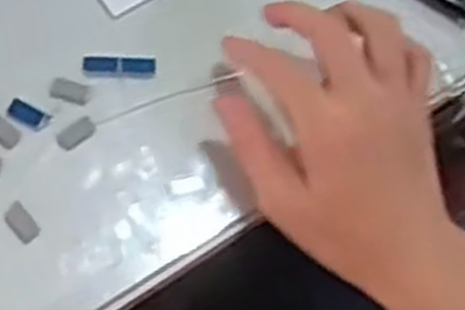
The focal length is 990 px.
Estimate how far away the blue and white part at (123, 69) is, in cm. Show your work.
Opposite edges: (81, 66), (156, 68)
True size ≈ 4.0 cm
Apparent size = √((156 - 81)² + (68 - 66)²) = 75 px
Depth = focal length × true size / apparent size = 990 × 4.0 / 75 = 52.8 cm
